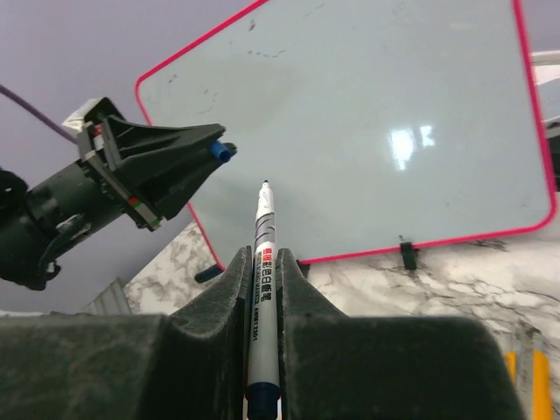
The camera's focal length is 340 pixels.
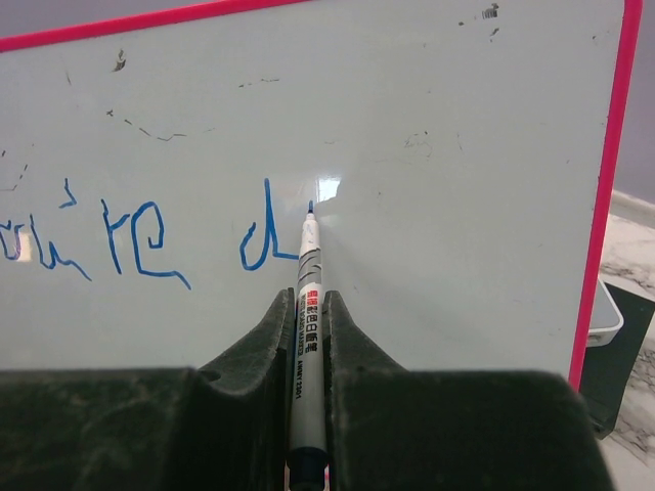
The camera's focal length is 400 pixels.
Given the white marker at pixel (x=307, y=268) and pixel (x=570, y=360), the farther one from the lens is pixel (x=570, y=360).
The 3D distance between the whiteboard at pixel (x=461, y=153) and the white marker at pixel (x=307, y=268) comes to 3.3 inches.
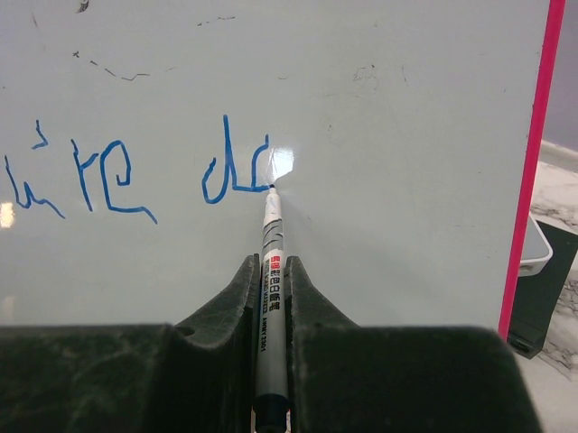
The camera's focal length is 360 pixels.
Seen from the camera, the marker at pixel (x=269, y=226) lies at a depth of 6.6 inches.
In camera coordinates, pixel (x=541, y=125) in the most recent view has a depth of 6.4 inches.
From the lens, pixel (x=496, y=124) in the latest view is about 6.5 inches away.
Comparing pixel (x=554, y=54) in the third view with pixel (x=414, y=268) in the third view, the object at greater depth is pixel (x=414, y=268) in the third view.
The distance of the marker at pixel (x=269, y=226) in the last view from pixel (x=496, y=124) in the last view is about 4.6 inches.
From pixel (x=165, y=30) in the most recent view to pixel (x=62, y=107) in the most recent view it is 3.2 inches.
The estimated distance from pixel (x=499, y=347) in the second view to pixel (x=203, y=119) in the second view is 7.5 inches.
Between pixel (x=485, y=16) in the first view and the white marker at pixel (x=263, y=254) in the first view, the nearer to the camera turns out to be the white marker at pixel (x=263, y=254) in the first view.
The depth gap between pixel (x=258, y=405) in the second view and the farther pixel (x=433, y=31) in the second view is 3.8 inches.
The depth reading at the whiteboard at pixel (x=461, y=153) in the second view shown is 6.9 inches.
